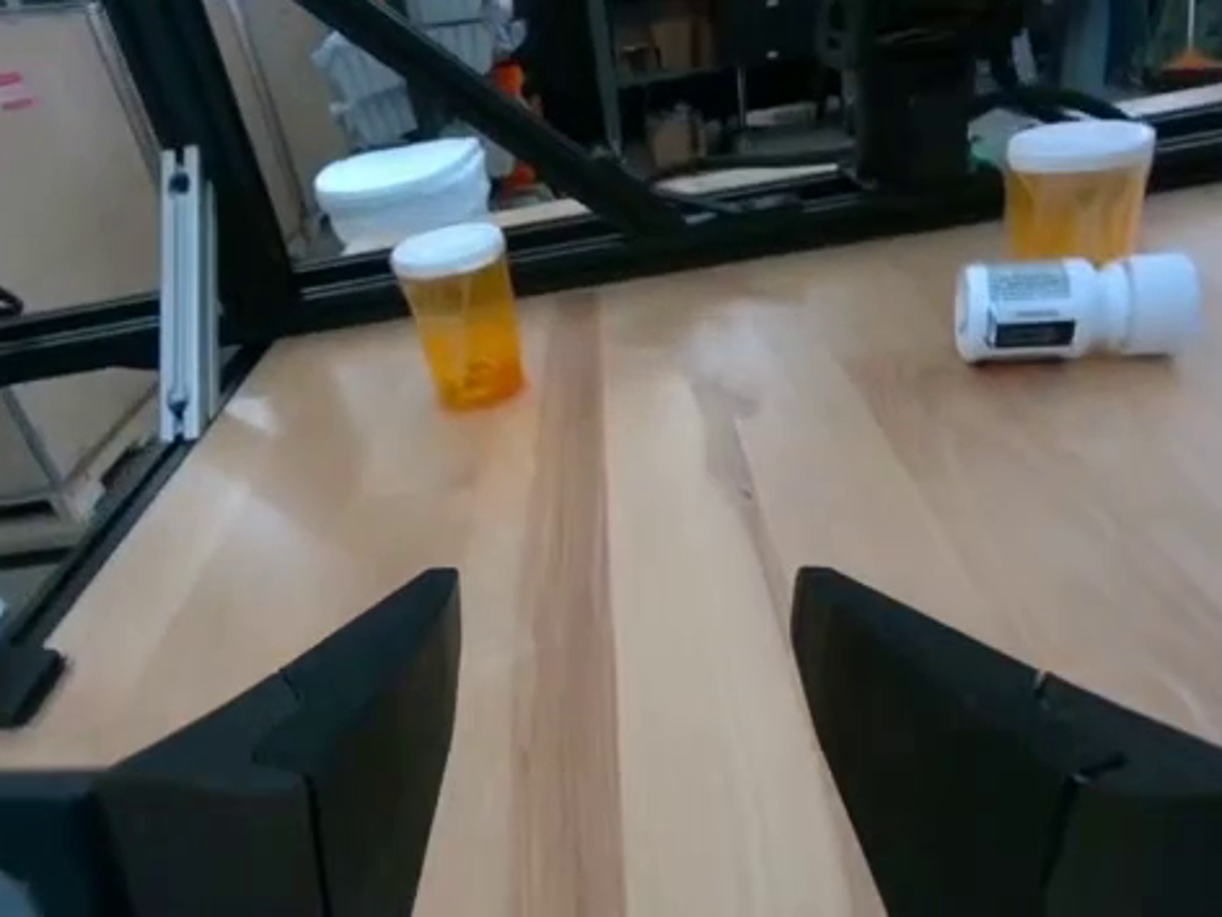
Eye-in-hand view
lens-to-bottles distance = 0.33 m
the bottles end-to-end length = 0.07 m
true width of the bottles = 0.04 m
